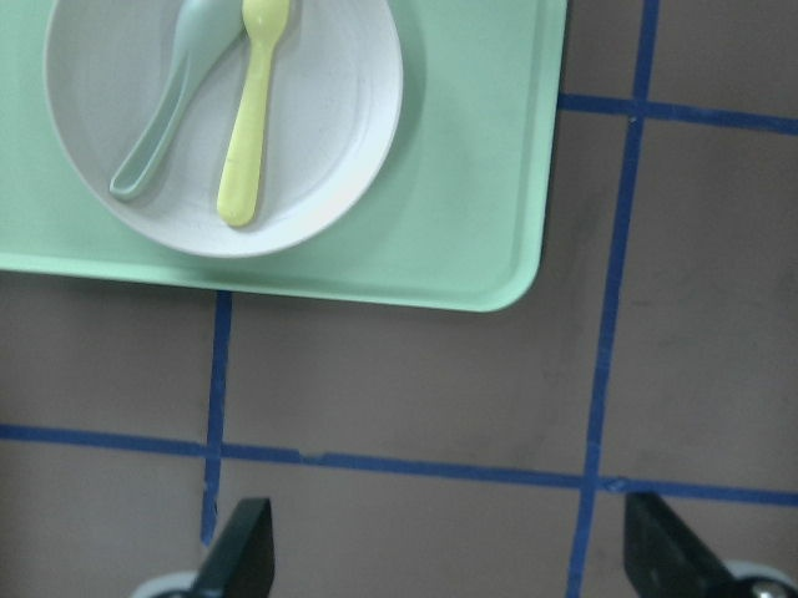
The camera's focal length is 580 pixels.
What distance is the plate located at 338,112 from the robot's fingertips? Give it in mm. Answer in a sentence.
Measured at the fingertips, my distance to the plate located at 338,112 is 259 mm.
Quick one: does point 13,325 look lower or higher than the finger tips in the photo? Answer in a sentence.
Point 13,325 is higher in the photo.
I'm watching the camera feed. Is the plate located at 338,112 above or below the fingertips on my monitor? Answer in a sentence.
The plate located at 338,112 appears above the fingertips in the image.
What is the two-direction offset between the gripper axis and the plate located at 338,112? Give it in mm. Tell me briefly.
Move 52 mm to the left and 151 mm up.
